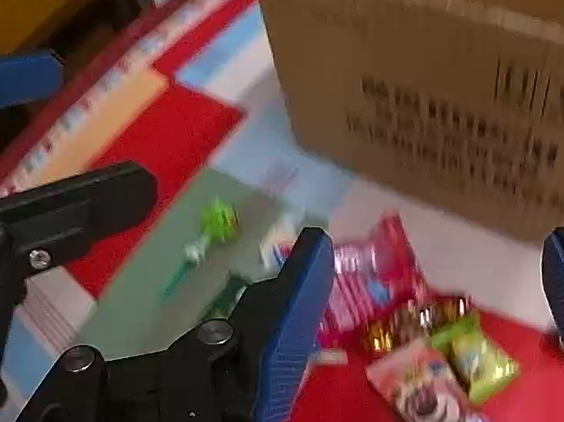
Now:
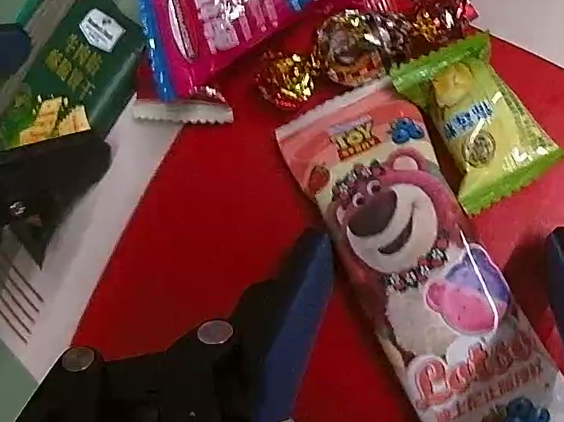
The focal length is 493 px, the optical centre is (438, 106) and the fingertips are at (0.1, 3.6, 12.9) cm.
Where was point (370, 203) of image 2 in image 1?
[424, 402]
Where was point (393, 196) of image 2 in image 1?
[435, 398]
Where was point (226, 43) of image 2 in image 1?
[347, 326]
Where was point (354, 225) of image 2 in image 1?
[418, 413]
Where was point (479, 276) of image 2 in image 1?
out of view
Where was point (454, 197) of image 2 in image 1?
[466, 396]
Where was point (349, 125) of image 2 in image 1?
[408, 365]
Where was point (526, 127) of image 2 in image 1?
[502, 359]
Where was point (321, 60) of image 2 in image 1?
[396, 333]
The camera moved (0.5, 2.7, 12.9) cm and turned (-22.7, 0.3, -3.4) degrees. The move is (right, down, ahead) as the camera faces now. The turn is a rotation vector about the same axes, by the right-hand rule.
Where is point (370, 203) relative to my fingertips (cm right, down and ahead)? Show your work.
Match in image 1: (424, 402)
Lens distortion: significant, but it mostly cancels in the depth
With the camera's turn undone = (424, 402) rotated by (22.7, -0.3, 3.4) degrees = (414, 177)
Shift in x = 414 - 370 = 44 px
Pixels from centre = 414 - 438 = -24 px
Depth = (focal length × move right - pixels from centre × move ahead) / shift = (493 × 0.5 - (-24) × 12.9) / 44 = (246.5 - (-309.6)) / 44 = 556.1 / 44 = 12.6 cm
Right of the camera = (x - centre x) × depth / focal length = (370 - 438) × 12.6 / 493 = -1.7 cm
Down from the camera = (y - centre y) × depth / focal length = (203 - 106) × 12.6 / 493 = 2.5 cm
From the fingertips = (right, down, depth) - fingertips = (-1.7, 2.5, 12.6) - (0.1, 3.6, 12.9) = (-1.8, -1.1, -0.3) cm
Is that point where the fingertips would close? maybe
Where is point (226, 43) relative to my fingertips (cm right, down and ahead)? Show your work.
Match in image 1: (347, 326)
Lens distortion: significant, but it mostly cancels in the depth
With the camera's turn undone = (347, 326) rotated by (22.7, -0.3, 3.4) degrees = (346, 113)
Shift in x = 346 - 226 = 120 px
Pixels from centre = 346 - 438 = -92 px
Depth = (focal length × move right - pixels from centre × move ahead) / shift = (493 × 0.5 - (-92) × 12.9) / 120 = (246.5 - (-1186.8)) / 120 = 1433.3 / 120 = 11.9 cm
Right of the camera ≈ -5.6 cm
Down from the camera ≈ -1.6 cm
From the fingertips = (right, down, depth) - fingertips = (-5.6, -1.6, 11.9) - (0.1, 3.6, 12.9) = (-5.7, -5.2, -1.0) cm
Is that point where the fingertips would close? no
